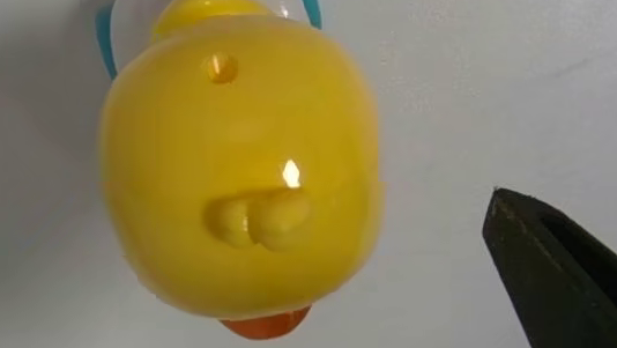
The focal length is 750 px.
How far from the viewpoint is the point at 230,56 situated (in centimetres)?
11.0

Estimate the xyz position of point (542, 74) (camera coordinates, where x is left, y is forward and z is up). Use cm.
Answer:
(-6.5, 23.3, 2.8)

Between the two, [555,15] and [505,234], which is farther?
[555,15]

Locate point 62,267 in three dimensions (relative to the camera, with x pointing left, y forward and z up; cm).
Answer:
(7.9, 22.9, -3.0)

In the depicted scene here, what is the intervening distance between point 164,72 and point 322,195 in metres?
0.030

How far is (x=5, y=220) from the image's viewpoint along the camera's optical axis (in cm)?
22.2

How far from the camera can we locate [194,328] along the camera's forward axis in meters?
0.240

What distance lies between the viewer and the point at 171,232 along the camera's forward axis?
108 millimetres

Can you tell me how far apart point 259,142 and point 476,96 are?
140mm

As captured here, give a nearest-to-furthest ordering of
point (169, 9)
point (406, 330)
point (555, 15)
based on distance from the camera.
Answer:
1. point (169, 9)
2. point (555, 15)
3. point (406, 330)

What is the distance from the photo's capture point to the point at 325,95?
11.1 centimetres

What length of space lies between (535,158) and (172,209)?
159mm

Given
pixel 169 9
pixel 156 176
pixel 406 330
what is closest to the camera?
pixel 156 176

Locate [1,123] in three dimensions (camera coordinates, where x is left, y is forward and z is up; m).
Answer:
(0.093, 0.214, 0.016)

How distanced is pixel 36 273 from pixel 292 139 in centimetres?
15.4

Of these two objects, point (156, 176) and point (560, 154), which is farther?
point (560, 154)

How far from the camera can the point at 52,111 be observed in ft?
0.708

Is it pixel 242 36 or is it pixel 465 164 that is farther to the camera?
pixel 465 164

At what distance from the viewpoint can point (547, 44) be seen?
0.231 meters

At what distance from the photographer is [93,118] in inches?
8.59

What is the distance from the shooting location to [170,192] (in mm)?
106
